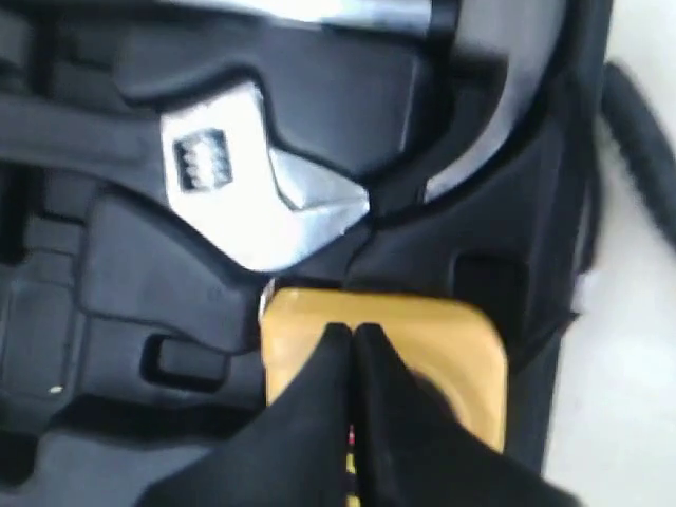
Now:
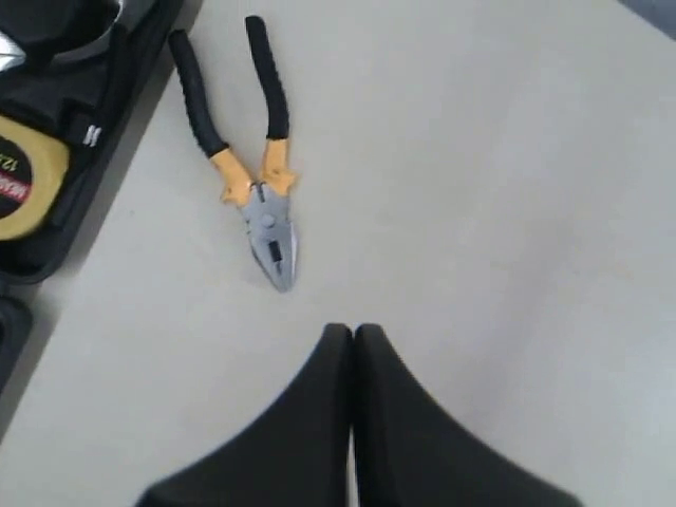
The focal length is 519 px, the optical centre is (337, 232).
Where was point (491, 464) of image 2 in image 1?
on the gripper
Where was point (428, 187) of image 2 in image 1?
out of view
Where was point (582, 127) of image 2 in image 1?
out of view
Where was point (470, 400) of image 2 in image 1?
out of view
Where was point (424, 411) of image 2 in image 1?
on the gripper
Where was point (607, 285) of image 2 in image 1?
out of view
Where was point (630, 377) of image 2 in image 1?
out of view
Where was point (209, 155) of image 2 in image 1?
out of view
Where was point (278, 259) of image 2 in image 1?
out of view
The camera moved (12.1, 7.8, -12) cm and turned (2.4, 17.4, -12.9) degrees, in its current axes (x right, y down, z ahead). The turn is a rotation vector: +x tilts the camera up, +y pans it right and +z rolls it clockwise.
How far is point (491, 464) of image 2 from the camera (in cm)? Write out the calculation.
Match in image 1: it moves with the camera, so can't triangulate
Estimated depth ≈ 6.4 cm
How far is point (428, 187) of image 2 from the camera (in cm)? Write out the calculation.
Match in image 1: out of view, so can't triangulate
Estimated depth ≈ 33.1 cm
